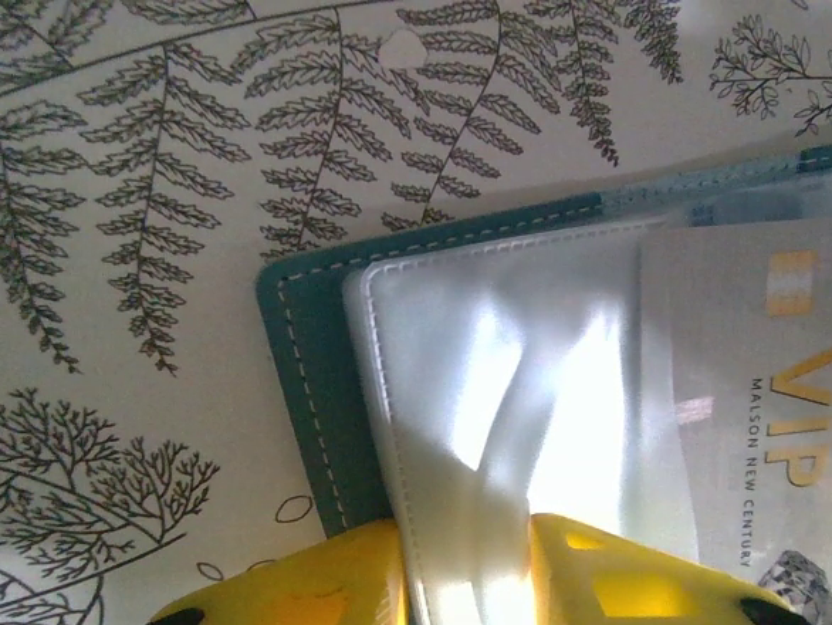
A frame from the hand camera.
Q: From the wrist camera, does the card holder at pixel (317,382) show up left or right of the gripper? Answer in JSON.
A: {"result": "left"}
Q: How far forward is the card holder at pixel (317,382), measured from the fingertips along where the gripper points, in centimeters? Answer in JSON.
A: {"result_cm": 0.6}
